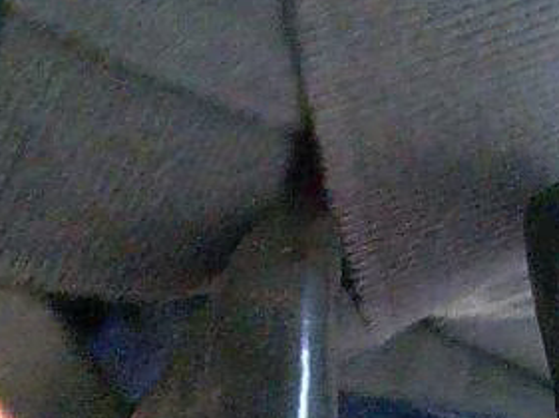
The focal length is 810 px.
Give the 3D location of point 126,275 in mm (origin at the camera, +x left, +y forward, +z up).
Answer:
(18, 96, -8)

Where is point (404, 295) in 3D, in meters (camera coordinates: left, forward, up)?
(-0.017, 0.108, -0.012)

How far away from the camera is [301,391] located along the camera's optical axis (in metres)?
0.064

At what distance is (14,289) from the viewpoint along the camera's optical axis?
0.311 ft

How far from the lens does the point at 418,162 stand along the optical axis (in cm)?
9.9

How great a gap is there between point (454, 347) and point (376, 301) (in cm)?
3.4

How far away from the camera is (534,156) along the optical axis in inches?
4.06

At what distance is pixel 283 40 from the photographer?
0.090m

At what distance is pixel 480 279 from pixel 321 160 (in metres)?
0.031

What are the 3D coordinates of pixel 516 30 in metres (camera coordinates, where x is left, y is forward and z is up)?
(-0.029, 0.097, 0.022)

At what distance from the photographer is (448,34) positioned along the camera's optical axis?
0.312ft

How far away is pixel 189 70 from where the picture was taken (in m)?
0.087

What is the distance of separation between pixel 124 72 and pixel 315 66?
0.021 metres

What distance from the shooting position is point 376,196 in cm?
9.9

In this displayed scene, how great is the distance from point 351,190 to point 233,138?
0.016m

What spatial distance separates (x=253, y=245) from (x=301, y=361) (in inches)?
0.99

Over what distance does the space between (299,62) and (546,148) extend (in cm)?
3.5

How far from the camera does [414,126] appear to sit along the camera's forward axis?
0.097m
